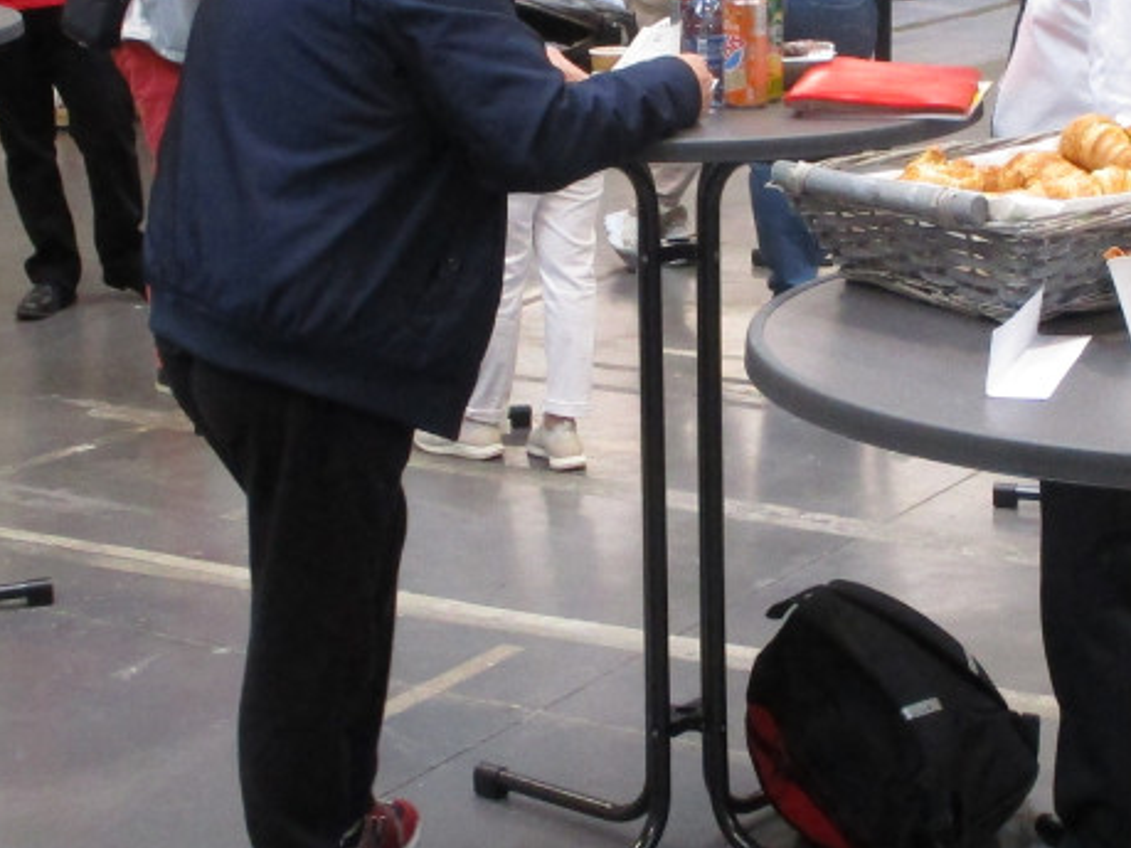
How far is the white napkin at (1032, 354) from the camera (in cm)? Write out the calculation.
Opposite edges: (986, 394), (1087, 335)
Real size ~ 10.0 cm
Size in the image = sqrt((1087 - 986)**2 + (394 - 335)**2) = 117 px
Focal length ~ 2530 px
Depth = focal length * real size / size in the image = 2530 * 10.0 / 117 = 216.2 cm
